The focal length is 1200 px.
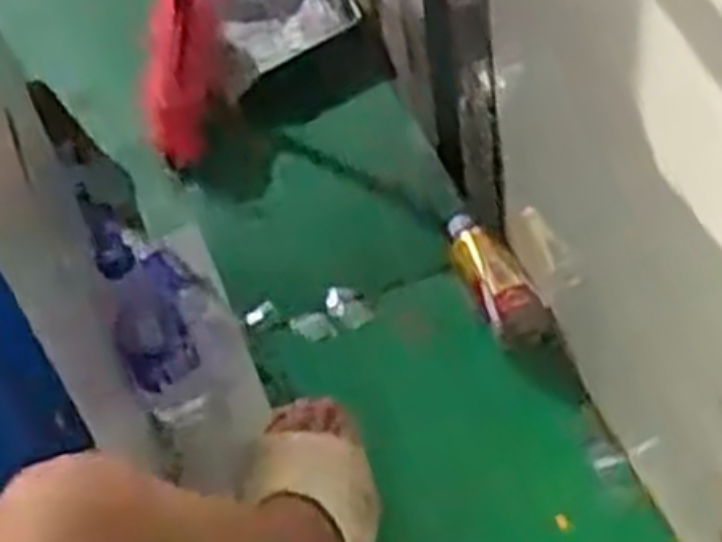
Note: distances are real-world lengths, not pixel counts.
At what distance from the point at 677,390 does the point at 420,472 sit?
28.7 cm

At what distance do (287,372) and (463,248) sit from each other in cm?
25.5

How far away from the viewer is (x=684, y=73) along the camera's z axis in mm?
835

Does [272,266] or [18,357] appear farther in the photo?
[272,266]

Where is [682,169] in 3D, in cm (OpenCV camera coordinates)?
(24.1, -7.6, 88.5)

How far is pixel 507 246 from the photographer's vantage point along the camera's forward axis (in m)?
1.37

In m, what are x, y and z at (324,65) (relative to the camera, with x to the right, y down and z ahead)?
(-0.047, -0.273, 1.601)

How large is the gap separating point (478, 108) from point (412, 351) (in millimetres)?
289

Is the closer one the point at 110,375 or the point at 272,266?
the point at 110,375

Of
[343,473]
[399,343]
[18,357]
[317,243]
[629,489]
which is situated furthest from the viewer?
[317,243]

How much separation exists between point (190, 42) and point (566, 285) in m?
0.59

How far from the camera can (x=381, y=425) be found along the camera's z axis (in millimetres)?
1307

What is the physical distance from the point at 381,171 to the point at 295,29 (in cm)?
24.1

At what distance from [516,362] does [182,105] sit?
0.55 meters

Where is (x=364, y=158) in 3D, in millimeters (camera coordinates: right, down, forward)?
(6, -144, 1538)

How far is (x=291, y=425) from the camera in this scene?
111.7cm

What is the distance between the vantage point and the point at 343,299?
1432mm

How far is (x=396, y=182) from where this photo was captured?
1531 millimetres

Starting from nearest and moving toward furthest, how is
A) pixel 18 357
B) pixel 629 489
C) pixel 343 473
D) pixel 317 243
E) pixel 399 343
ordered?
pixel 18 357, pixel 343 473, pixel 629 489, pixel 399 343, pixel 317 243

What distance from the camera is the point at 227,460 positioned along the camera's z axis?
1209 millimetres

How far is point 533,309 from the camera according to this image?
1349 millimetres

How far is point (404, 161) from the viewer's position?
152.4cm
